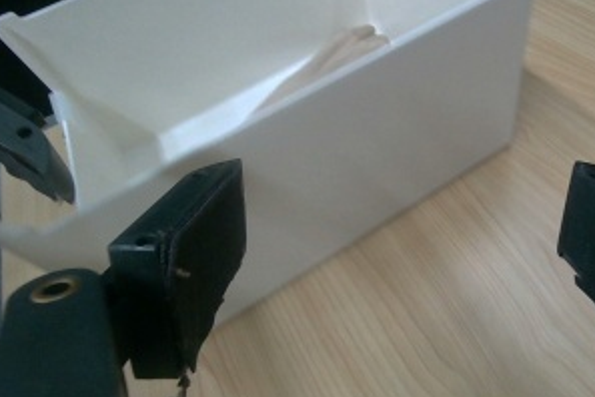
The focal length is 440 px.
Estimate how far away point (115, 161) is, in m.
0.36
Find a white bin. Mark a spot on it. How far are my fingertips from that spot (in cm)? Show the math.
Where the fingertips would meet: pixel (394, 193), depth ~ 11.2 cm
White bin: pixel (161, 53), depth ~ 35.9 cm
Forward = object depth - fingertip depth = 35.9 - 11.2 = 24.7 cm
Right of the fingertips ~ -17.3 cm
Down from the fingertips ~ -10.1 cm
Straight-line distance = sqrt(forward**2 + right**2 + down**2) = sqrt(24.7**2 + (-17.3)**2 + (-10.1)**2) = 31.8 cm
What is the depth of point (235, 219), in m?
0.09
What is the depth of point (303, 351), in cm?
27.0
